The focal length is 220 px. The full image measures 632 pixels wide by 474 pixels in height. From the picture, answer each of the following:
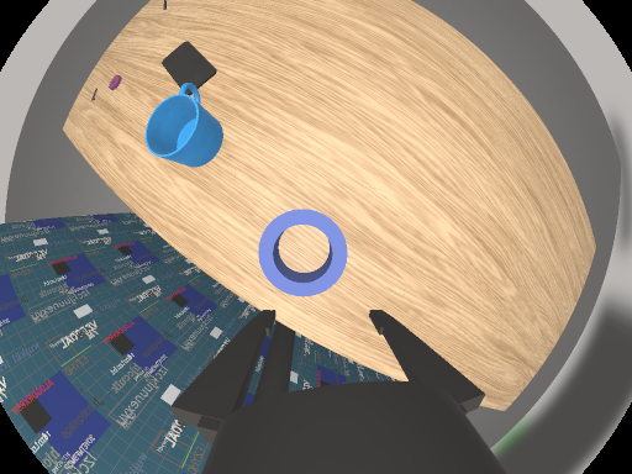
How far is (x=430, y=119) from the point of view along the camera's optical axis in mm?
305

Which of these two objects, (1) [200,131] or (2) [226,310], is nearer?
(1) [200,131]

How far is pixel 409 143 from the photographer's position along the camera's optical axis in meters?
0.31

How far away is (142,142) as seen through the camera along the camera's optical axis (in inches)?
11.77

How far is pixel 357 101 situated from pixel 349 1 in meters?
0.28

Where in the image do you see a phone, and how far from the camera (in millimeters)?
[189, 67], 276 millimeters

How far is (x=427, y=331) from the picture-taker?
350mm

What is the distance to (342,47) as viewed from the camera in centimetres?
28.6

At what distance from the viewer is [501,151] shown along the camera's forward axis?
31.1cm

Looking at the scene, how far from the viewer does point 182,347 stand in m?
0.48

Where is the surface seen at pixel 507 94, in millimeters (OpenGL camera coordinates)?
(439, 326, -293)

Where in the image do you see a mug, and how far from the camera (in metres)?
(178, 127), 0.284 metres

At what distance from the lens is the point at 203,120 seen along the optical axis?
232mm

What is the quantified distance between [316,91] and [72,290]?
2.418 feet

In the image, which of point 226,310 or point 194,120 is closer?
point 194,120

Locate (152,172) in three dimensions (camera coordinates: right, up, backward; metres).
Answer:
(-0.290, 0.115, -0.307)

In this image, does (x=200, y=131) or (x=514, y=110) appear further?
(x=514, y=110)

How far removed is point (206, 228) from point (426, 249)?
0.35 m

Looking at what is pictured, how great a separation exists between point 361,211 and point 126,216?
3.563ft
